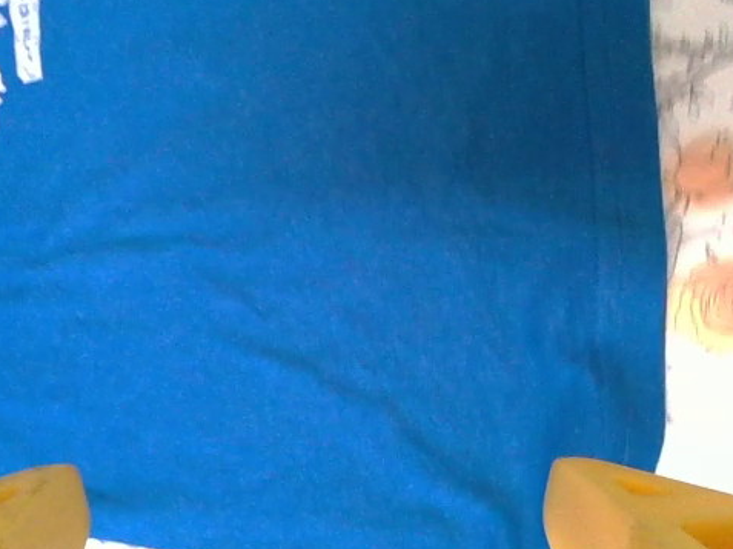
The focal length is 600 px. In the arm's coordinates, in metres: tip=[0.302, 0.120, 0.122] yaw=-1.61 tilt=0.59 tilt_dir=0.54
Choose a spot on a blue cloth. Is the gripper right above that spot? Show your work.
Blue cloth: pixel (301, 262)
Spot straight below the gripper: (426, 384)
Offset right in the picture ≈ -0.041 m
Offset up in the picture ≈ 0.040 m
Picture right, in the arm's axes = (cos(yaw), sin(yaw)) = (cos(-1.61), sin(-1.61)) = (-0.039, -0.999)
Picture up, in the arm's axes = (-sin(yaw), cos(yaw)) = (0.999, -0.039)
Move = offset right · picture right + offset up · picture up = -0.041 · (-0.039, -0.999) + 0.040 · (0.999, -0.039) = (0.042, 0.039) m
Goal = tip + move = (0.302, 0.120) + (0.042, 0.039) = (0.344, 0.159) m
Length of the move = √(0.042² + 0.039²) = 0.057 m
Lined up (within 0.02 m)? 0.057 ≥ 0.02, so no
